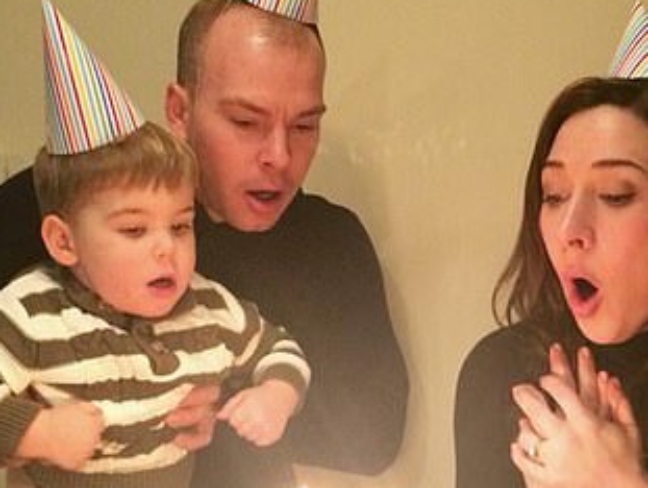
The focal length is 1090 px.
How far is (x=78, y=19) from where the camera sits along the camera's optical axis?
5.14 ft

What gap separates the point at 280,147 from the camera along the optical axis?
1.39 metres

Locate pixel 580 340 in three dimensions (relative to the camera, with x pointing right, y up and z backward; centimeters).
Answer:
(32, -12, -133)

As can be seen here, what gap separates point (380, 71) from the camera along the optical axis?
1.47 metres

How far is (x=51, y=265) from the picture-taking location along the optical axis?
1.28 metres

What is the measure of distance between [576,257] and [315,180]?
367 millimetres

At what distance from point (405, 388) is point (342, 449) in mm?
116

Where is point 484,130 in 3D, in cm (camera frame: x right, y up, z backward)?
(21, 15, -144)

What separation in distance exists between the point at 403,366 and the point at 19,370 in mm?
494

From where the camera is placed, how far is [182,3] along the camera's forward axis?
1.54 m

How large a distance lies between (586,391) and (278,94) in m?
0.53

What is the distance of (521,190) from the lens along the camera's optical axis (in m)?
1.43

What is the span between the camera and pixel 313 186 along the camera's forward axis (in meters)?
1.47

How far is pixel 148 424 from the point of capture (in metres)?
1.27

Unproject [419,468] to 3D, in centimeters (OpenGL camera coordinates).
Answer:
(13, -30, -142)

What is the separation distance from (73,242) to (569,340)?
606 millimetres

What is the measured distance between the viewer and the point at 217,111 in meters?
1.39

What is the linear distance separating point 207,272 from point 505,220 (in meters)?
0.40
